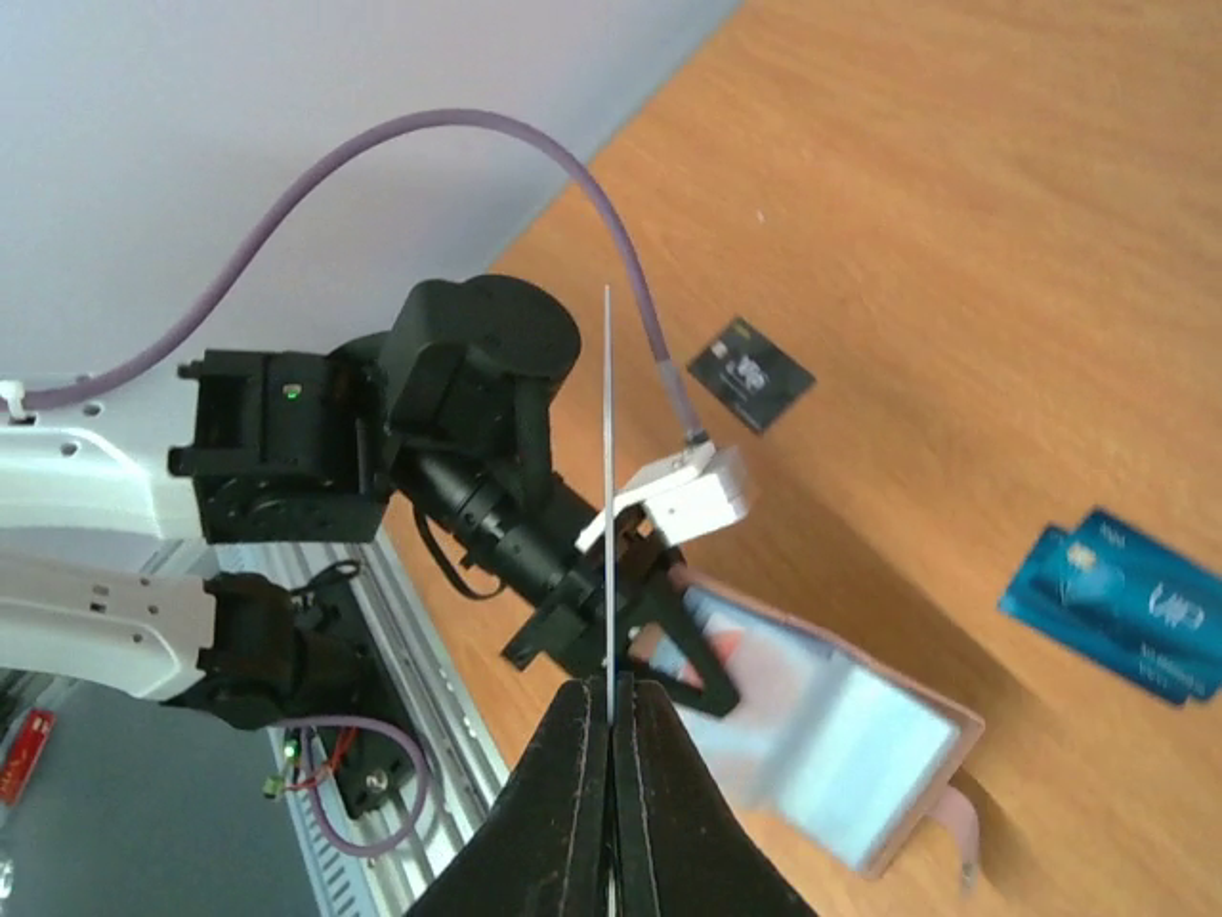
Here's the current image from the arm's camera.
Input: A gripper sweeps horizontally across the image from the right edge to the left edge. Which does it pass first, the blue card at pixel (1033, 600) or the dark card at pixel (749, 373)?
Output: the blue card
Input: Which is nearer the left edge of the frame, the blue card at pixel (1033, 600) or the dark card at pixel (749, 373)?
Output: the dark card
